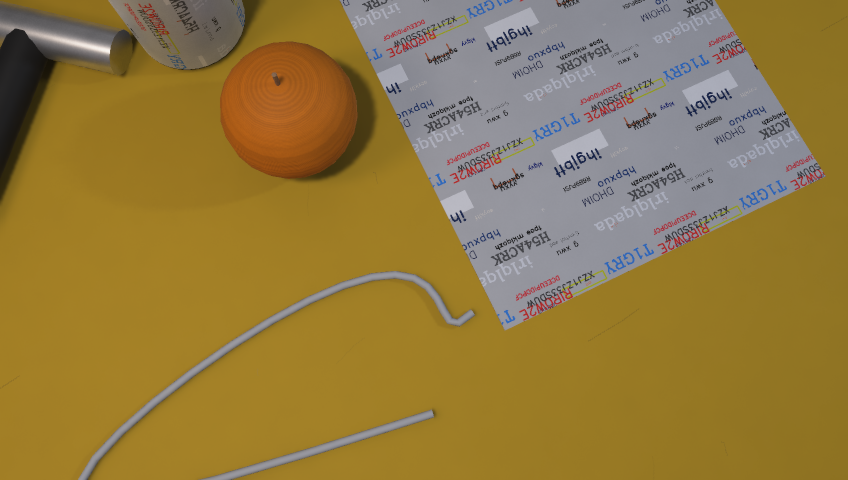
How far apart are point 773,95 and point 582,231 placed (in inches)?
5.73

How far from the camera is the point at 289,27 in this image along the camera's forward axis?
466mm

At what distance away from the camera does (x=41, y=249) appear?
433 mm

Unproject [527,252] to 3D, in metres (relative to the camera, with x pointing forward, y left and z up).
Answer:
(0.432, -0.059, -0.007)

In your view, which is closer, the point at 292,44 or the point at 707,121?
the point at 292,44

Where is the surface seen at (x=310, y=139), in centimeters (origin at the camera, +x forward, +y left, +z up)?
(38.9, 5.8, 5.2)

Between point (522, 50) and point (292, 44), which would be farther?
point (522, 50)

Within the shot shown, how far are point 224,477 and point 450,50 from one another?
27.6 cm

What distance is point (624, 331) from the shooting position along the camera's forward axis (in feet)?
1.38

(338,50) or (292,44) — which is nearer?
(292,44)

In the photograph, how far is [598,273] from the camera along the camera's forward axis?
16.91 inches

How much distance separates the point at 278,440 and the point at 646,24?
0.33 m

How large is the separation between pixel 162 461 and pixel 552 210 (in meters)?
0.26

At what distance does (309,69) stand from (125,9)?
0.333 ft

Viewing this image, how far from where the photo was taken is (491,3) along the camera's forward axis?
1.542 ft

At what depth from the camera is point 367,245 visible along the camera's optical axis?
0.43 m

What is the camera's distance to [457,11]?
18.45 inches

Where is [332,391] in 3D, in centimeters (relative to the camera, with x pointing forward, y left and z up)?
(41.4, 5.0, -8.3)

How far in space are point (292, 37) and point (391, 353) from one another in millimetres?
202

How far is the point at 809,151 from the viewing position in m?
0.45

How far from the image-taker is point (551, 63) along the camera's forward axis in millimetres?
460
